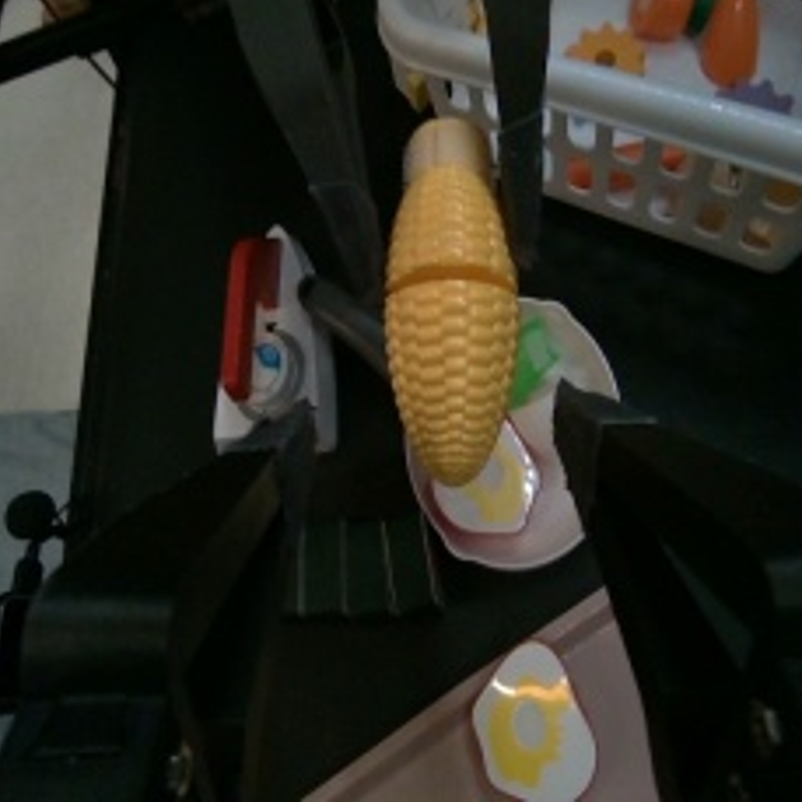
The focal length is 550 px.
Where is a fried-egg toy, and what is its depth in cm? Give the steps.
Location: (530, 730)
Edge pixels: (477, 740), (582, 713)
Span in pixels = √((582 - 477)² + (740 - 713)²) = 108 px
True span ≈ 5.1 cm
Depth = focal length · true span / span in pixels = 550 · 5.1 / 108 = 26.0 cm
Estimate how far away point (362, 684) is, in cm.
29.4
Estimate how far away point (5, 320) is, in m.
1.424
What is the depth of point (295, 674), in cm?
30.3
